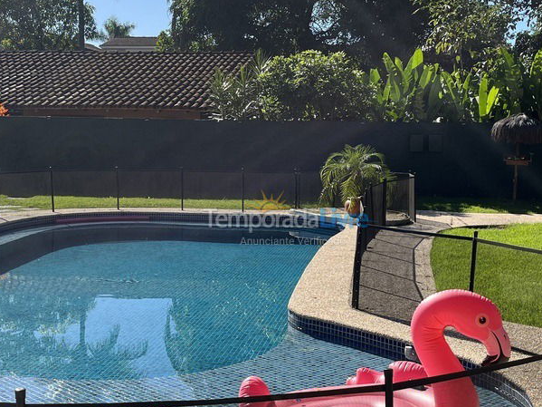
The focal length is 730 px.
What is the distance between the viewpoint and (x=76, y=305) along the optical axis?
970cm

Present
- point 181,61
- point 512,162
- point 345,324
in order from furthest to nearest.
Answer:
point 181,61 > point 512,162 > point 345,324

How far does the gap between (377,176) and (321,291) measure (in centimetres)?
741

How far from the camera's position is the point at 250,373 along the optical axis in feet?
22.8

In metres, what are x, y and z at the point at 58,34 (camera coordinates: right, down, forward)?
(-13.93, -11.05, 48.17)

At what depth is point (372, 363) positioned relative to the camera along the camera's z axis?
696 cm

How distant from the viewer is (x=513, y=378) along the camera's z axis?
18.8 ft

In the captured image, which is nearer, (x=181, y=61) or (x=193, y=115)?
(x=193, y=115)

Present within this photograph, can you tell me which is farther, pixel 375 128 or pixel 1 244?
pixel 375 128

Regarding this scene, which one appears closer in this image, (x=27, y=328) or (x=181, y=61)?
(x=27, y=328)

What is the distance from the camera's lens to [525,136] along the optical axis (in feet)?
54.4

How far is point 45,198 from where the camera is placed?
58.8ft

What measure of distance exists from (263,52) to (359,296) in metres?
30.0

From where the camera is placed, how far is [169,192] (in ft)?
60.8

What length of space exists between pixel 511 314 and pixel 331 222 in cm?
720

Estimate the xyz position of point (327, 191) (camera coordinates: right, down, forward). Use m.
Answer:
(1.27, -0.27, 16.58)

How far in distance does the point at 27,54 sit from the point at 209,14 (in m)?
10.0

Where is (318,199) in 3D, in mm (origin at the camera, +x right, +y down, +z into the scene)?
(1143, -92, 17440)

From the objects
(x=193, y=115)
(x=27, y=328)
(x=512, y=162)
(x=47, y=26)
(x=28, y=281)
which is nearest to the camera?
(x=27, y=328)

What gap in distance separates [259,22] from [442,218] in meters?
24.3

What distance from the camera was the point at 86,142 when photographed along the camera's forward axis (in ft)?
67.2

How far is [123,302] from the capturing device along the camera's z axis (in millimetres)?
9865

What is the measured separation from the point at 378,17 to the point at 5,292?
29385mm
